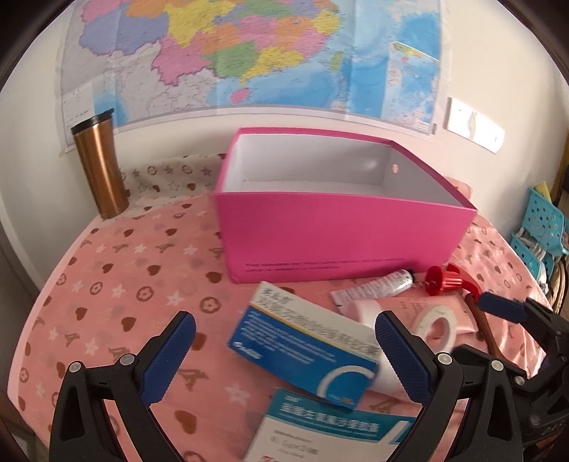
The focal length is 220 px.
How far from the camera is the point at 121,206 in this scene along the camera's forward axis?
325 mm

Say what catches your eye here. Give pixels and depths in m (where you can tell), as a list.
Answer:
- copper tumbler (100, 164)
- blue perforated basket (541, 227)
- open pink box (341, 231): 0.188 m
- tape roll (436, 325): 0.165 m
- red corkscrew (445, 281): 0.203 m

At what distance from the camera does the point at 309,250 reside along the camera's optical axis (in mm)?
200

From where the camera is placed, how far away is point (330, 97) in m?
0.326

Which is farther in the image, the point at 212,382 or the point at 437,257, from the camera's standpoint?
the point at 437,257

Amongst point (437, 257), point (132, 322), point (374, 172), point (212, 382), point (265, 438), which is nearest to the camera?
point (265, 438)

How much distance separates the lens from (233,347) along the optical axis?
15.0cm

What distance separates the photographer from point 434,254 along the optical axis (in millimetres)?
228

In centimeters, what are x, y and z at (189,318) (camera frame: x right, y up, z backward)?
(-4.9, -3.5, -10.0)

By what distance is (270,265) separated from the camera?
0.210 meters

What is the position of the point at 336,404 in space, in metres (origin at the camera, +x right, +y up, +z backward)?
(0.036, -0.107, -0.122)

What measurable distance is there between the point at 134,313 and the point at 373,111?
49.7 centimetres

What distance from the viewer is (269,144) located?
0.347 meters

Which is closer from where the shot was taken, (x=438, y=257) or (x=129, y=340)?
(x=129, y=340)

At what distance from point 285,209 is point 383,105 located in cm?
35.7

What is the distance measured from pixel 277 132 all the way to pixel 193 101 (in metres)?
0.179

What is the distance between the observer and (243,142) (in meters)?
0.338

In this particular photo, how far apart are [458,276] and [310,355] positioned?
0.720 feet
